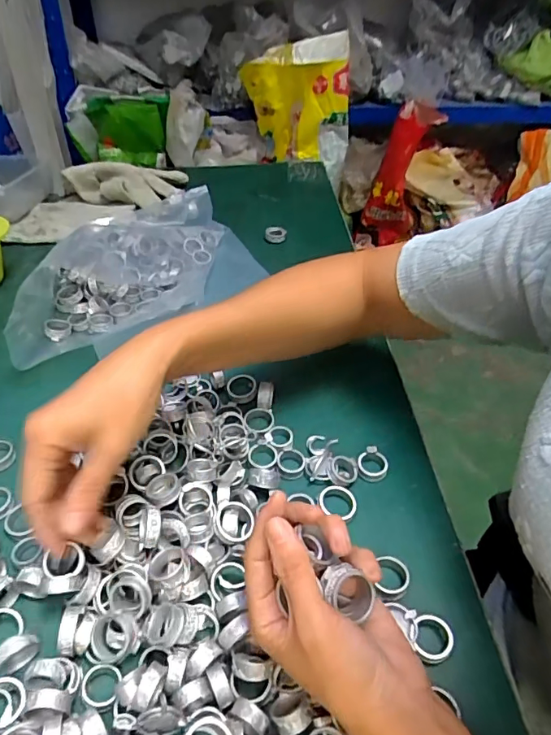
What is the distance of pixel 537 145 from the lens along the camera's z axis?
1.728 metres

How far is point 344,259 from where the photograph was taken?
40.1 cm

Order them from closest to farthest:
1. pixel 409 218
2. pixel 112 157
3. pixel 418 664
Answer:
1. pixel 418 664
2. pixel 112 157
3. pixel 409 218

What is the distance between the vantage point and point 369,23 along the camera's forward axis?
4.966 ft

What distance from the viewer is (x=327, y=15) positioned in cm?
158.1

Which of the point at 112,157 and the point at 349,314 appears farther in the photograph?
the point at 112,157

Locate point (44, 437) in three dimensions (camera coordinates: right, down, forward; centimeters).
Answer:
(-12.8, 3.8, 26.4)

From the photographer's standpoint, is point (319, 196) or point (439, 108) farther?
point (439, 108)

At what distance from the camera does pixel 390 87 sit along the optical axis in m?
1.738

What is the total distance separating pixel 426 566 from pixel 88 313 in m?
0.412

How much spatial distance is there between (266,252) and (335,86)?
107.2cm

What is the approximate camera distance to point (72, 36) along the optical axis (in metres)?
1.647

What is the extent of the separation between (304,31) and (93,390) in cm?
169.9

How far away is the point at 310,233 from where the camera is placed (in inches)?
26.85

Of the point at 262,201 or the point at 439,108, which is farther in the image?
the point at 439,108

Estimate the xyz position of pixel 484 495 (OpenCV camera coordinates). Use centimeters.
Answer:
(56.2, 34.5, 134.0)

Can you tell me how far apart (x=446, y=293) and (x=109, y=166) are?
0.599m

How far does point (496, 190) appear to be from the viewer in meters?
2.068

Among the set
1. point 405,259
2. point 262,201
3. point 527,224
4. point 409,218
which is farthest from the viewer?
point 409,218

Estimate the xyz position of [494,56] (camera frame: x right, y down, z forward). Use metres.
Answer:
(0.751, -1.070, 1.710)

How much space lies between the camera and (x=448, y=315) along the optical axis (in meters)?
0.345

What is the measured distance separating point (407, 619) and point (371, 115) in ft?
5.902

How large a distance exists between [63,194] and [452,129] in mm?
1594
